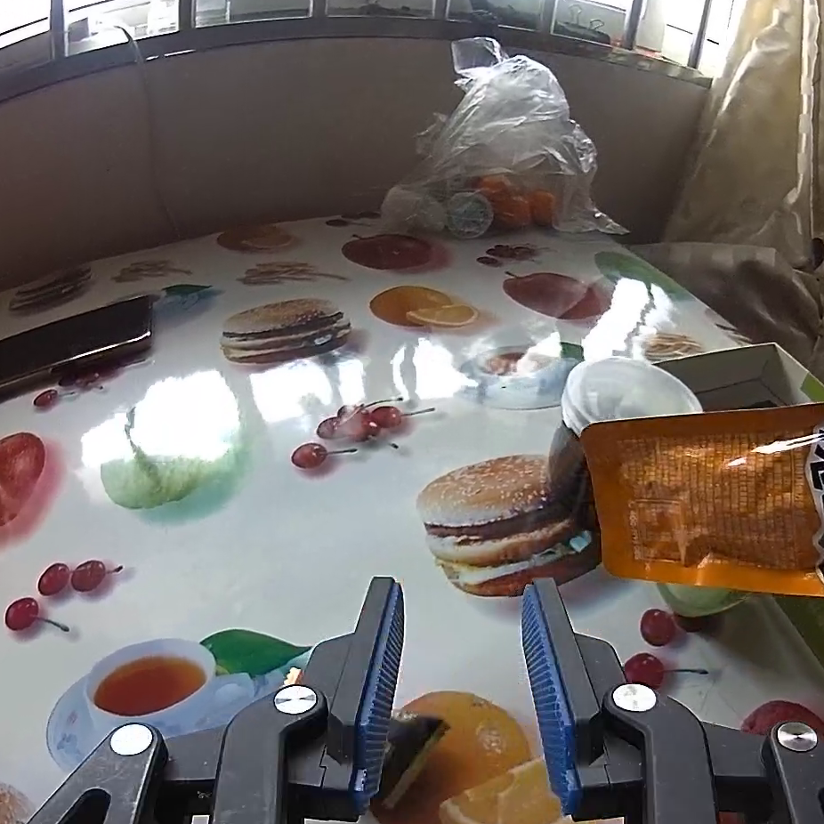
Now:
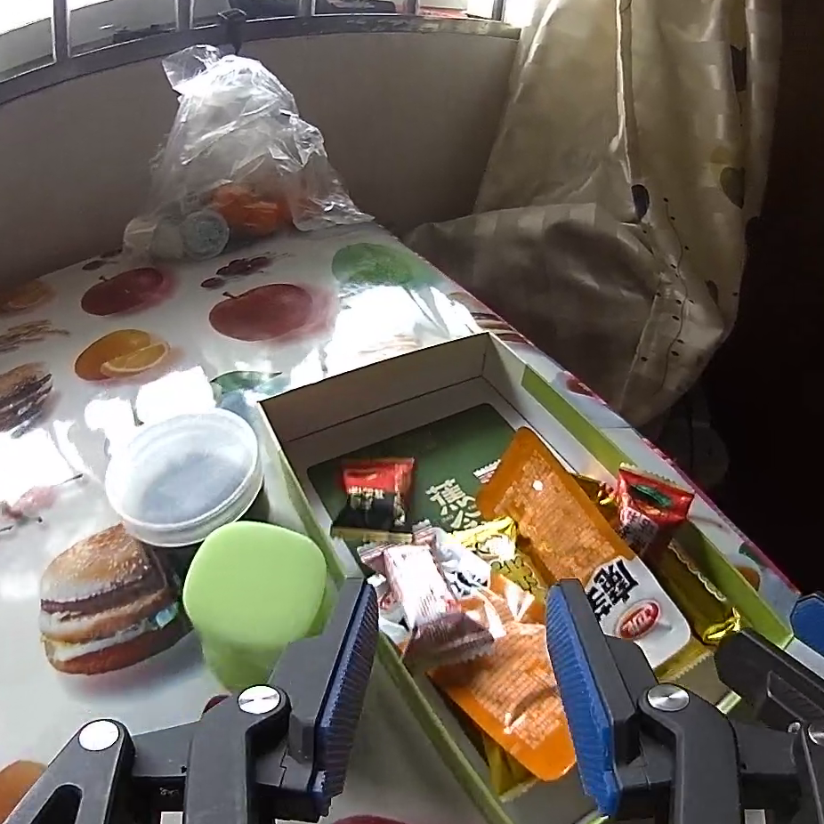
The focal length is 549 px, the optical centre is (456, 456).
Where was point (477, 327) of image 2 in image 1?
[733, 338]
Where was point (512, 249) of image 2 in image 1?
[704, 278]
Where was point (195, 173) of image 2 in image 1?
[470, 157]
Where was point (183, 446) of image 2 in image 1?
[633, 385]
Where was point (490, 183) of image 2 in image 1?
[680, 216]
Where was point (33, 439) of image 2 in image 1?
[350, 368]
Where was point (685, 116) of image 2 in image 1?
out of view
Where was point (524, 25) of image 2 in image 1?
[715, 76]
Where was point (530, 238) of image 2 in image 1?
[722, 271]
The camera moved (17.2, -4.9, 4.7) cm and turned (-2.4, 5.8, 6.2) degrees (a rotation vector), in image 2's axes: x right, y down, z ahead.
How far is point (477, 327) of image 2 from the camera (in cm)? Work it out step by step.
In image 1: (733, 338)
Lens distortion: too large to triangulate
Depth by eye ≈ 39.2 cm
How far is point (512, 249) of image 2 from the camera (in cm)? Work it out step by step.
In image 1: (704, 278)
Lens distortion: too large to triangulate
Depth by eye ≈ 63.1 cm
